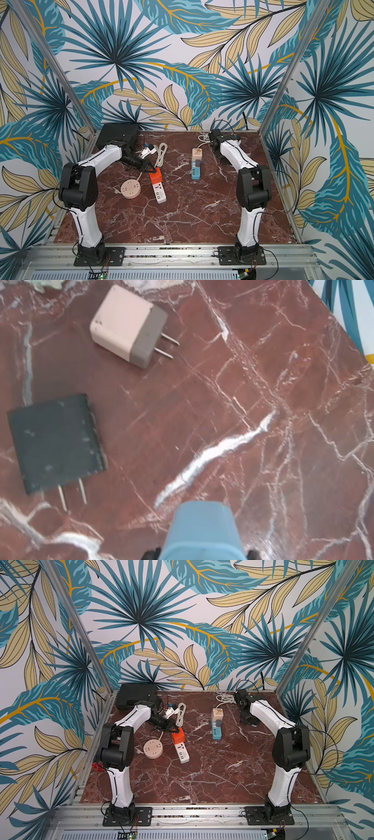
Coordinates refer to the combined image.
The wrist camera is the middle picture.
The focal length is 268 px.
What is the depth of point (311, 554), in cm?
23.8
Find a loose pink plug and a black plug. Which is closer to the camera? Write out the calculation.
Loose pink plug: at (127, 328), depth ≈ 19.3 cm
Black plug: at (57, 443), depth ≈ 16.9 cm
Compare the depths: 16.9 < 19.3
Answer: black plug
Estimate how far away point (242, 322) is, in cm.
25.2
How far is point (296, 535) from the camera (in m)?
0.236
